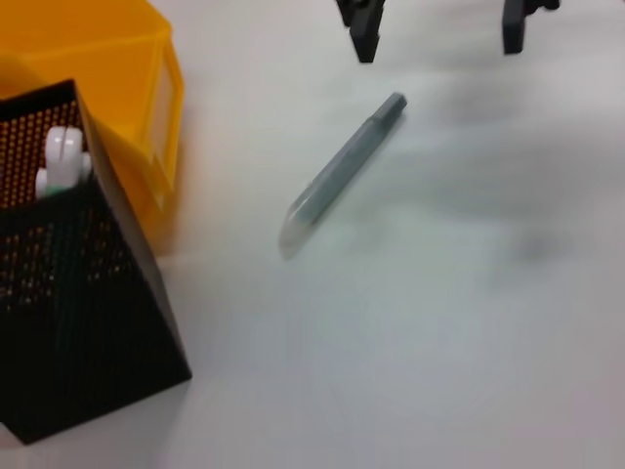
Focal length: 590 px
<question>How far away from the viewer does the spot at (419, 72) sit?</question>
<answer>40.4cm</answer>
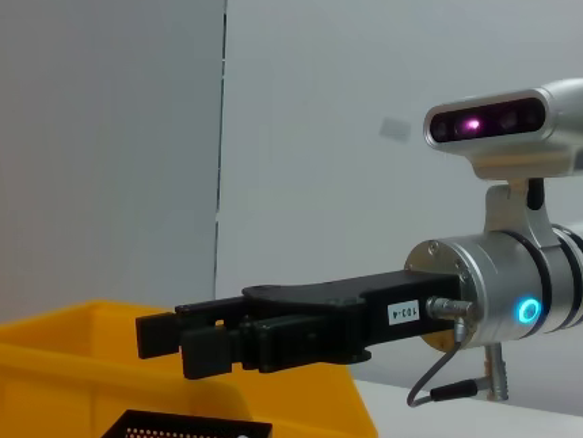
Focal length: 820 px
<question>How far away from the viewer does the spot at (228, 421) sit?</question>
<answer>39.1cm</answer>
